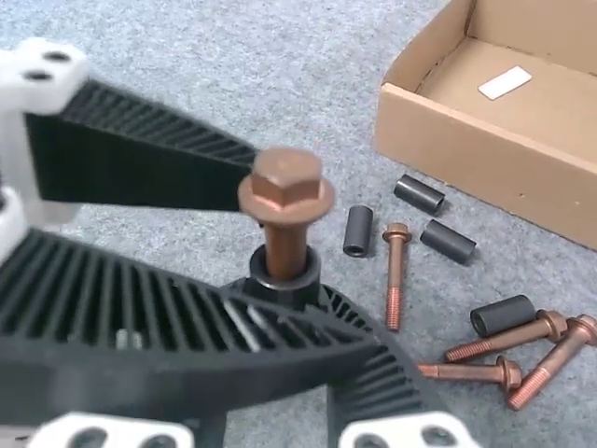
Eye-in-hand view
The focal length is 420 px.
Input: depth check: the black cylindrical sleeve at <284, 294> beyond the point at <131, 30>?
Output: no
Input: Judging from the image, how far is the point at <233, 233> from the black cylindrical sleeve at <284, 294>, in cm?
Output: roughly 21.9 cm
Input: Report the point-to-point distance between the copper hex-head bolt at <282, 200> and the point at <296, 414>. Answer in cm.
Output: roughly 20.6 cm
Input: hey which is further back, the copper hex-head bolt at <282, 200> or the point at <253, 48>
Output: the point at <253, 48>
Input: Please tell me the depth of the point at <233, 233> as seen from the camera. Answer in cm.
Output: roughly 31.7 cm
